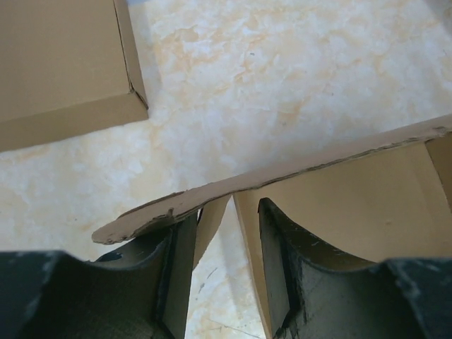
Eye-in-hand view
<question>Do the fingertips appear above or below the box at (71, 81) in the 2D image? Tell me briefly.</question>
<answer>In the 2D image, the fingertips are below the box at (71, 81).</answer>
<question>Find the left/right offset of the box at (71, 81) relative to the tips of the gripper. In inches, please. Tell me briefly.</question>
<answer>Around 7.8 inches to the left.</answer>
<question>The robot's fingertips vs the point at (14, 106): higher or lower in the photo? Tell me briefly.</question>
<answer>In the photo, the robot's fingertips appear lower than the point at (14, 106).</answer>
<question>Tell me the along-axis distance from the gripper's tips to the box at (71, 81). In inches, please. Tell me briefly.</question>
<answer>The box at (71, 81): 8.6 inches.</answer>
